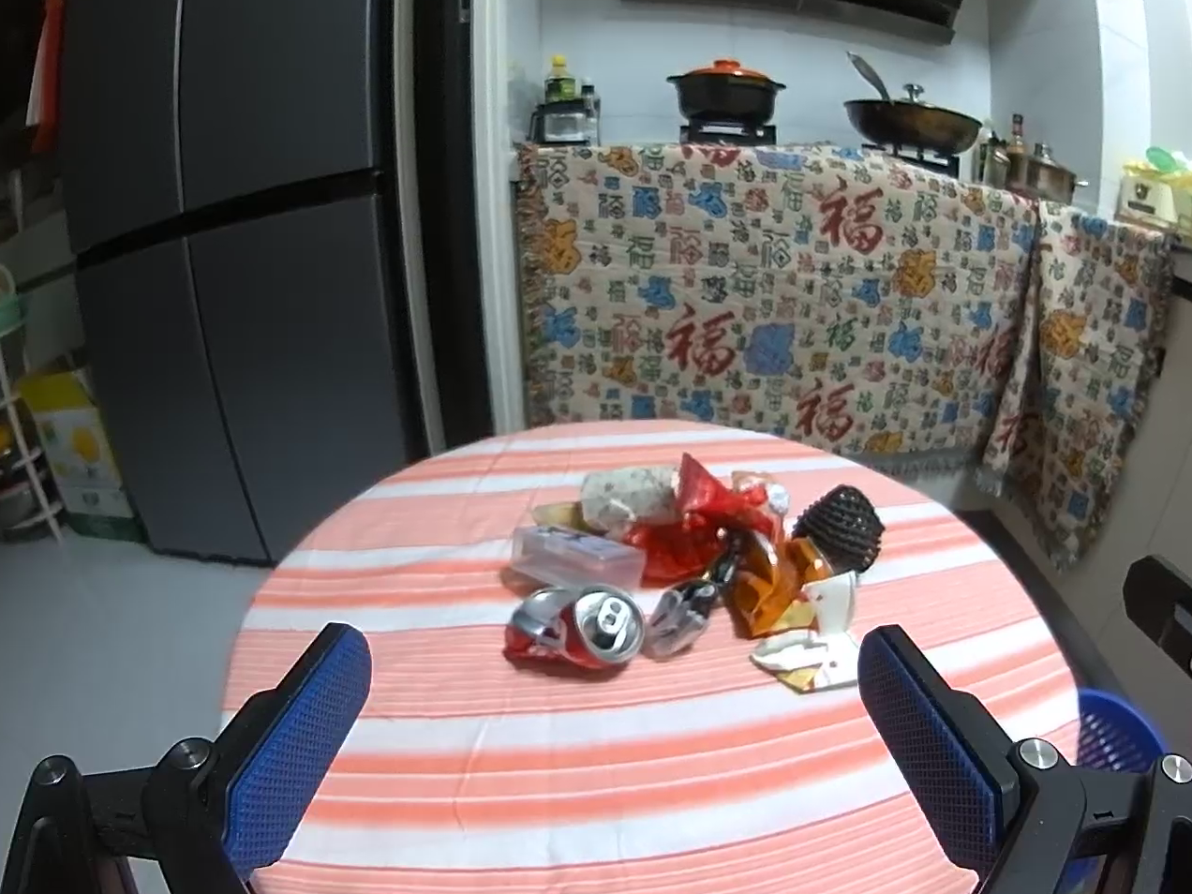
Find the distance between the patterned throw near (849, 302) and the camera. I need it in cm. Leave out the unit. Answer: 89.6
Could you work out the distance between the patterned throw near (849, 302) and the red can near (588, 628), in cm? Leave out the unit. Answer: 78.1
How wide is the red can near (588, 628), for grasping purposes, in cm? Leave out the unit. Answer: 4.8
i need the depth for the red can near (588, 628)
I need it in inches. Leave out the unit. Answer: 13.9
